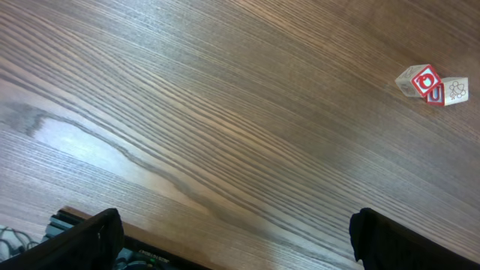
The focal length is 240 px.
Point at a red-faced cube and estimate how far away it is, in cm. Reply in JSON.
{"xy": [417, 82], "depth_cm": 29.7}
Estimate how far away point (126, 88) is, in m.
0.314
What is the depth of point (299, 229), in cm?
36.7
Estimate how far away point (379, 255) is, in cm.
8.3
